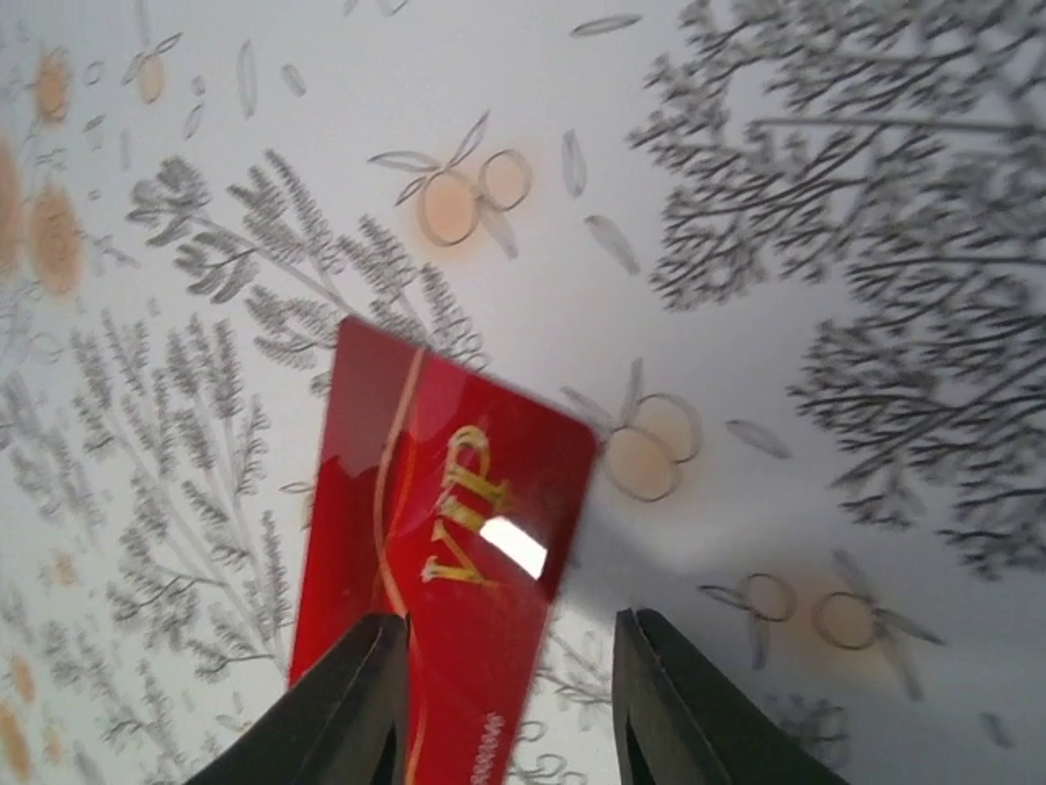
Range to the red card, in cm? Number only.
11.4
